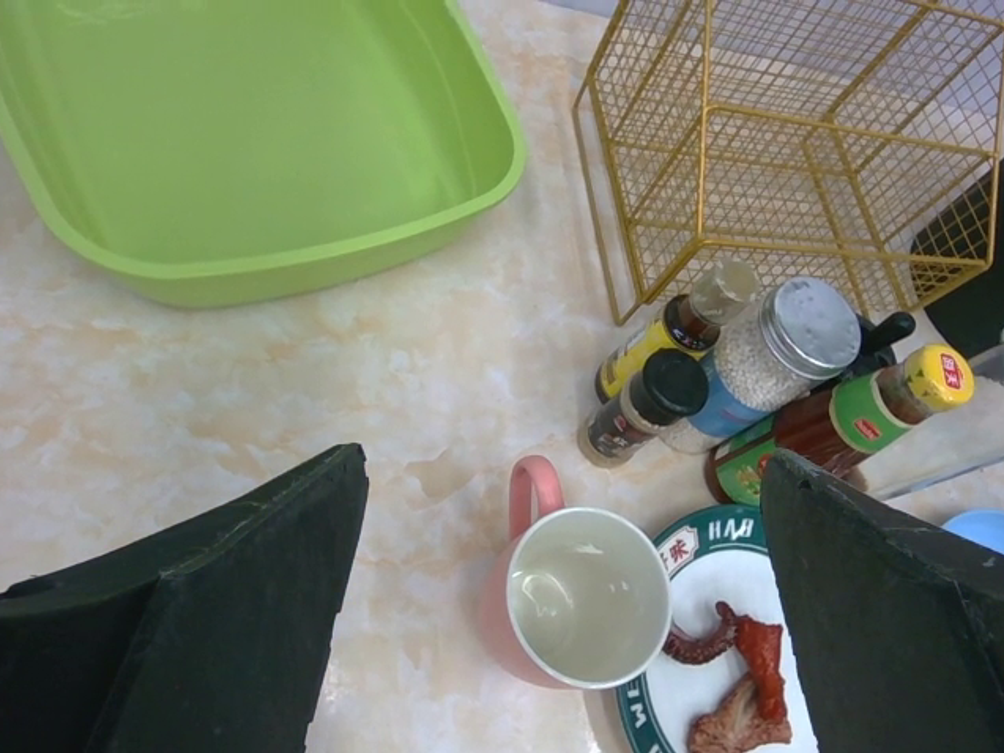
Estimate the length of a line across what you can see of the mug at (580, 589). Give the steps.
Real size ≈ 8.3 cm
Edge pixels: (556, 688), (600, 510)
Apparent size = sqrt((600 - 556)^2 + (688 - 510)^2) = 183 px
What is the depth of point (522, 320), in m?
0.484
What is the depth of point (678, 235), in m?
0.564
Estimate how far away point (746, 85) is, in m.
0.688
